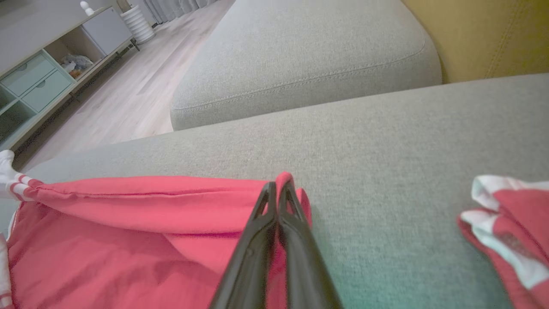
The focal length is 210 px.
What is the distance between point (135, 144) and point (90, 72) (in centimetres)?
237.6

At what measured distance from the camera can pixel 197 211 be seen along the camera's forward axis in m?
0.154

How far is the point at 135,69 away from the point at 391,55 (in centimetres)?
245.2

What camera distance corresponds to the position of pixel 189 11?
3040mm

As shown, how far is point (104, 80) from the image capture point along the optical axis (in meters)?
2.163

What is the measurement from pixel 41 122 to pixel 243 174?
2.269 m

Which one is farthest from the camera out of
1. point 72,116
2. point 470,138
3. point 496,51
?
point 72,116

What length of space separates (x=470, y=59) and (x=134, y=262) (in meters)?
0.494

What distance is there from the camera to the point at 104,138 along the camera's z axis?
4.224 feet

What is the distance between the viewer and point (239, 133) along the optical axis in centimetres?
26.7

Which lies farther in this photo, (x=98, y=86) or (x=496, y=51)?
(x=98, y=86)

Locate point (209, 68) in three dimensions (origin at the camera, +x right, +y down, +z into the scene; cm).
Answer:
(-14.3, -23.0, 46.5)

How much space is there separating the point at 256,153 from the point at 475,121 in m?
0.201

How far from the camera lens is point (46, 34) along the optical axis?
180.6cm

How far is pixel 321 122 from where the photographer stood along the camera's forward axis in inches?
9.26

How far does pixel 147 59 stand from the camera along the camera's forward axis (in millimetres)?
2133

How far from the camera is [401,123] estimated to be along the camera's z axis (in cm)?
19.7

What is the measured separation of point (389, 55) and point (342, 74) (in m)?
0.078

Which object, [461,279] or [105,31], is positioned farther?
[105,31]

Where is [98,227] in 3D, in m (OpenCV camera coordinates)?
(-0.174, 0.055, 0.204)

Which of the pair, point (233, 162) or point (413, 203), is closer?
point (413, 203)

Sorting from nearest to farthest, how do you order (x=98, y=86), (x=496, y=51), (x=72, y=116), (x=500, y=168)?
1. (x=500, y=168)
2. (x=496, y=51)
3. (x=72, y=116)
4. (x=98, y=86)

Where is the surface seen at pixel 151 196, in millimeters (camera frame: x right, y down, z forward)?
(-98, 20, 168)
